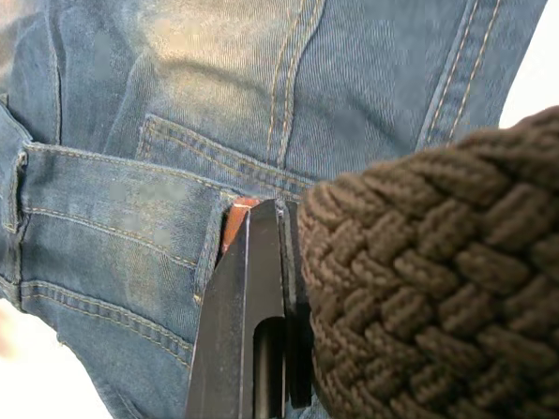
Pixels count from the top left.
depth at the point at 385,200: 5.3 cm.
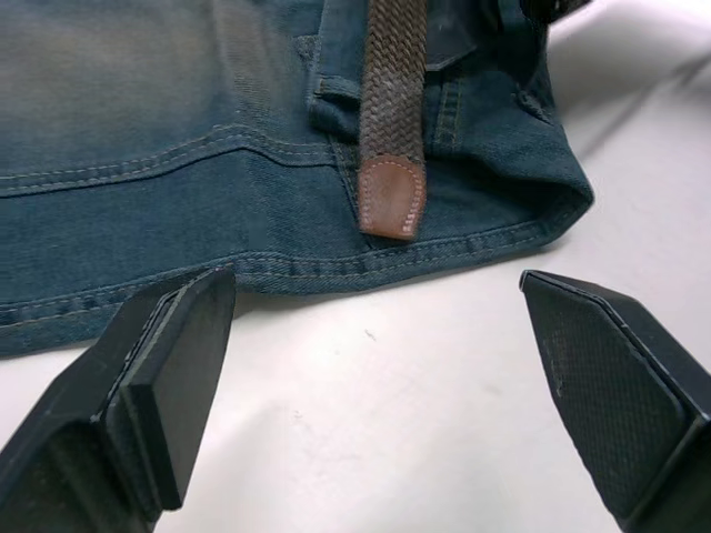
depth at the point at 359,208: 18.6 cm.
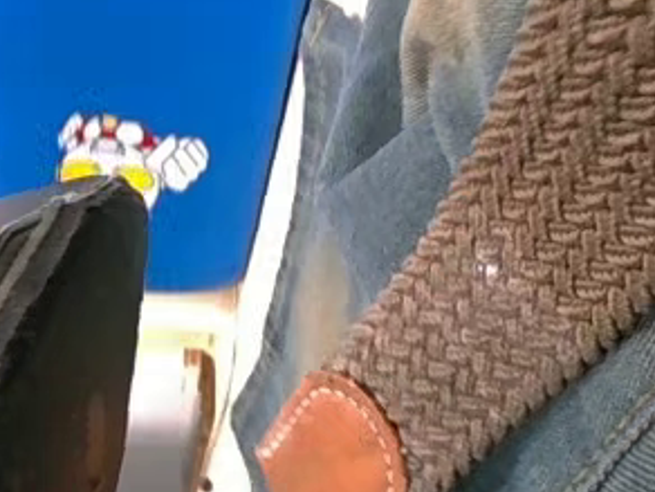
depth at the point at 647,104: 9.1 cm.
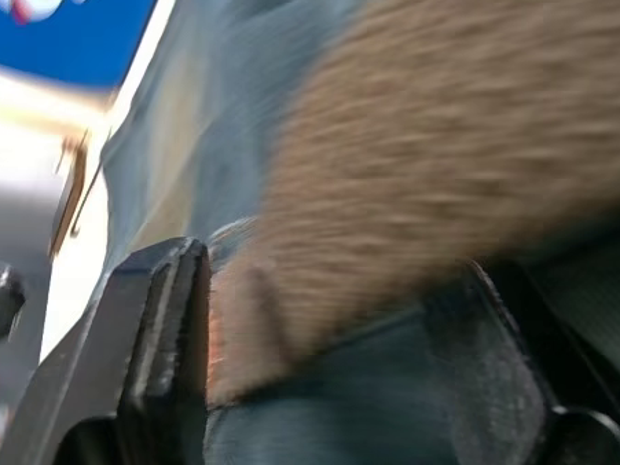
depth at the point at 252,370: 11.0 cm.
